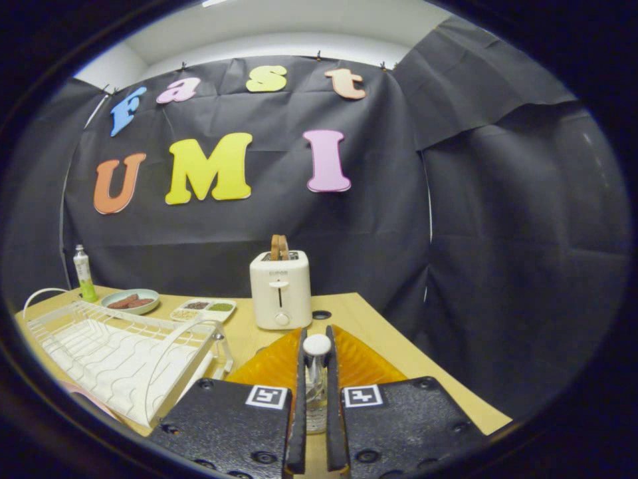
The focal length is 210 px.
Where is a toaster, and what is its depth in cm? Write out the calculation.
Pixel: (280, 287)
Opposite edges: (251, 292), (310, 288)
Size in pixels = √((310 − 251)² + (292 − 288)²) = 59 px
True size ≈ 11.6 cm
Depth = focal length × true size / size in pixels = 210 × 11.6 / 59 = 41.3 cm
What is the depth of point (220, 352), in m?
0.302
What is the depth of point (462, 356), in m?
0.530
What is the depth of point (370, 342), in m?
0.342
